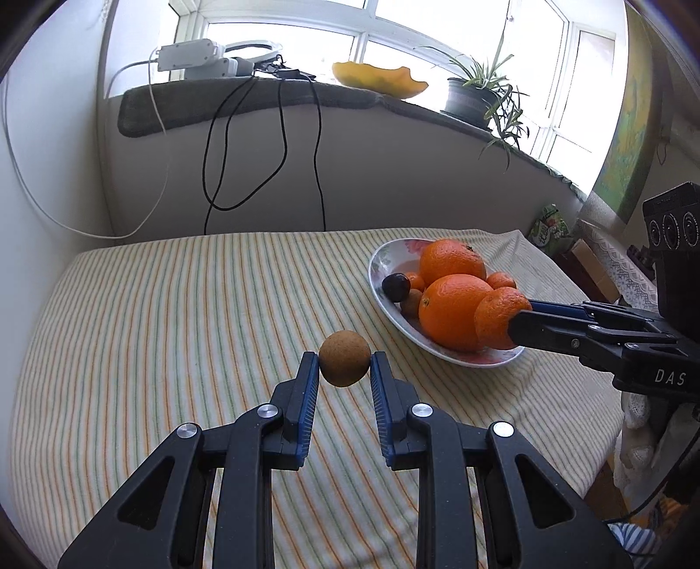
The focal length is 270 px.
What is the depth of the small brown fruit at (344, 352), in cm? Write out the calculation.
Real size ~ 2.6 cm
Edges: (344, 330), (344, 386)
Size in pixels = 386 - 330 = 56 px
Distance = focal length * real size / size in pixels = 270 * 2.6 / 56 = 12.5 cm
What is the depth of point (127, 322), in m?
0.175
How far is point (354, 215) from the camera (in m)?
0.514
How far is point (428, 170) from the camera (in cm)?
49.7
